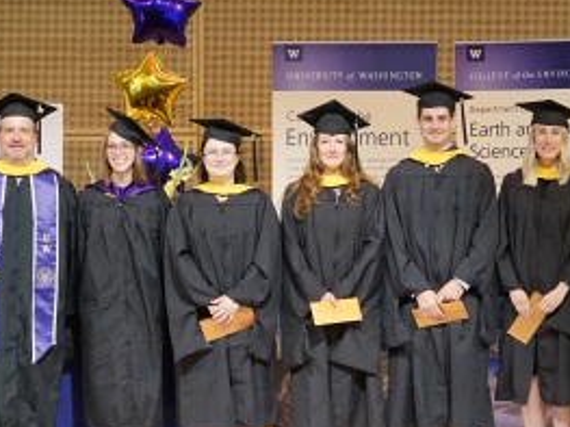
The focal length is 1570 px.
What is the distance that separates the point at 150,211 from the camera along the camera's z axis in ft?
21.5

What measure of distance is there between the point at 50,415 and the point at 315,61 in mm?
2399

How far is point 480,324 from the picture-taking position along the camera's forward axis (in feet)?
21.2

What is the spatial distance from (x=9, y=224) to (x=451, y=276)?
1826mm

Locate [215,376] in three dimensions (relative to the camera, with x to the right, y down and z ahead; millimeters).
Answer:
(-283, 662, 6379)

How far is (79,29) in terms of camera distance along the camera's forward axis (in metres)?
8.96

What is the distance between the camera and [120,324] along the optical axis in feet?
21.1

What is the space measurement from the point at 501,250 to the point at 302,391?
1022mm

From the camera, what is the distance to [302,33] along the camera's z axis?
350 inches

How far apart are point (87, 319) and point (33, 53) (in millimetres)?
2892

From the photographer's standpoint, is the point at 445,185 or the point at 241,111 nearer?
the point at 445,185

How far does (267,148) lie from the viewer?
29.0ft

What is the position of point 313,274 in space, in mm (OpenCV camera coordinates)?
(116, 250, 6461)

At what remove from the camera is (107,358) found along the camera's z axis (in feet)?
21.1

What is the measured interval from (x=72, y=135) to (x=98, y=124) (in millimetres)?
160

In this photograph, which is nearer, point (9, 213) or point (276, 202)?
point (9, 213)

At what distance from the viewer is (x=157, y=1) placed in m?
7.40

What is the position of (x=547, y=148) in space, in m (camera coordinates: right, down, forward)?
(1.10, -0.27, 6.58)

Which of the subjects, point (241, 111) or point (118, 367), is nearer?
point (118, 367)

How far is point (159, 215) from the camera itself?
6.58 meters

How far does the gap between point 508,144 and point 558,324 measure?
1445 mm
